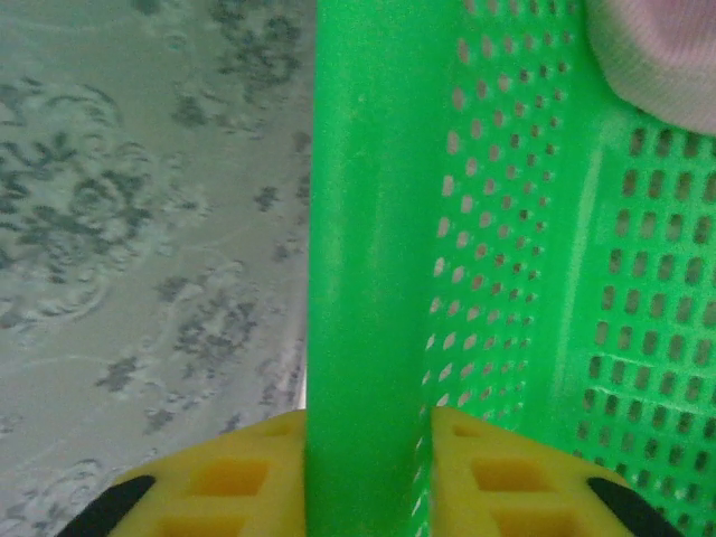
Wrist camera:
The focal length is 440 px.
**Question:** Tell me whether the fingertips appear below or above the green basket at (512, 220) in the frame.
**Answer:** below

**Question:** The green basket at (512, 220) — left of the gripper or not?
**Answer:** no

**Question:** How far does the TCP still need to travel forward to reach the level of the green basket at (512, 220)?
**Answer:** approximately 2.1in

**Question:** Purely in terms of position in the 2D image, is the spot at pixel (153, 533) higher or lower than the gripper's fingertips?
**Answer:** lower

